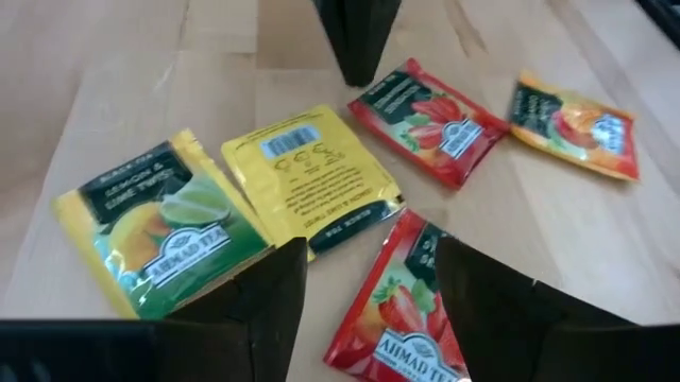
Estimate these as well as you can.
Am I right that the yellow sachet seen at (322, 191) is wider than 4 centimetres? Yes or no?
Yes.
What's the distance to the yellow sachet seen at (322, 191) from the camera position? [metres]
About 0.165 metres.
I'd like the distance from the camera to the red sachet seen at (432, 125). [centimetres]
About 19.3 centimetres.
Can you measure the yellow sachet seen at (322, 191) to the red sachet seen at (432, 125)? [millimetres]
About 76 millimetres.
